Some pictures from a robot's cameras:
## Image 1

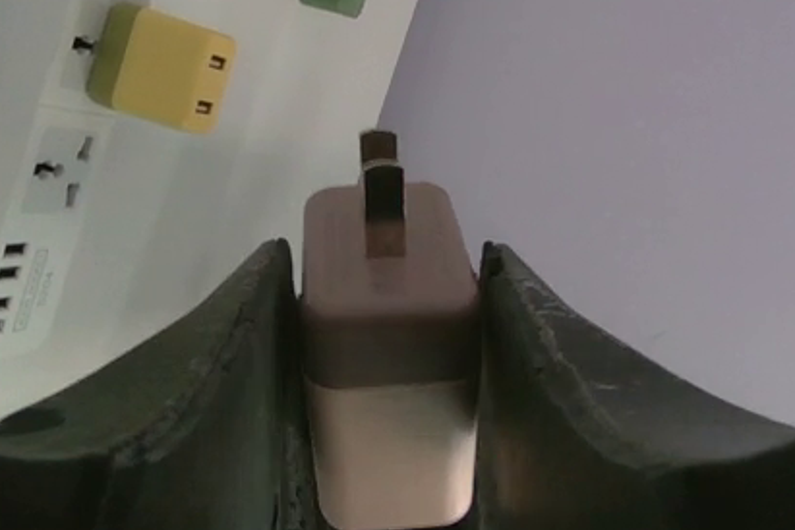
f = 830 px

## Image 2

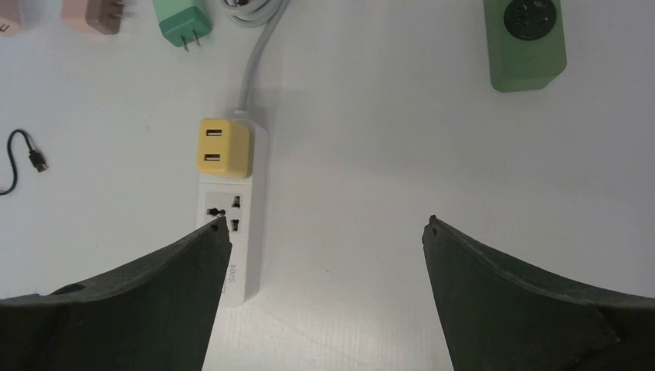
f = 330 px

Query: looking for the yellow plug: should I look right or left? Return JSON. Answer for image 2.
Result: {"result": "left"}
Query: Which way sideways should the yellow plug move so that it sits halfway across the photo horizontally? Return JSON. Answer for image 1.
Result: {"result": "right"}
